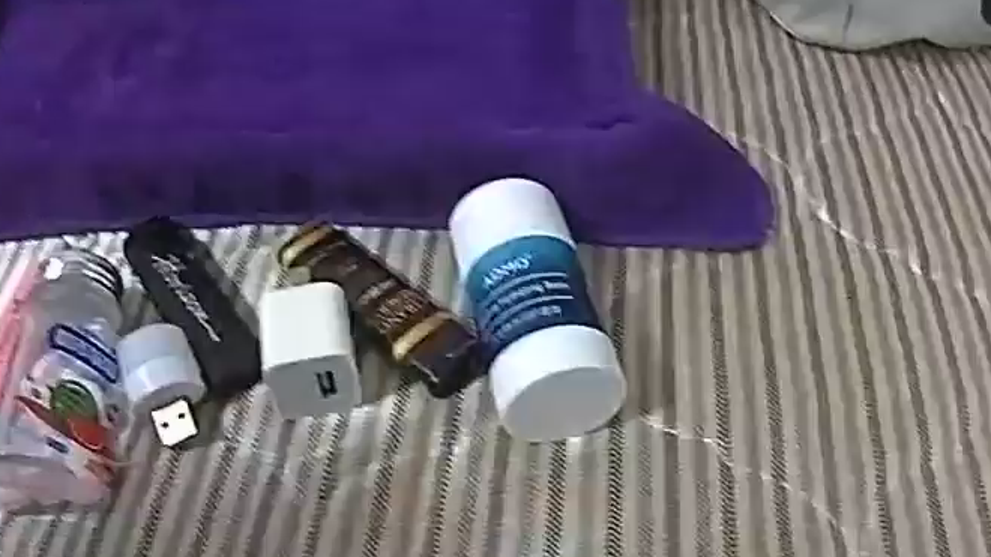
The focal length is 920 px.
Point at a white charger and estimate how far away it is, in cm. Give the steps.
Position in the image: (302, 323)
Edge pixels: (298, 285), (316, 414)
Apparent span = √((316 - 298)² + (414 - 285)²) = 130 px
True span ≈ 3.8 cm
Depth = focal length · true span / apparent span = 920 · 3.8 / 130 = 26.9 cm
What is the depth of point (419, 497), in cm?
25.1
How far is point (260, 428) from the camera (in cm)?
26.5
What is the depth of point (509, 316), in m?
0.25
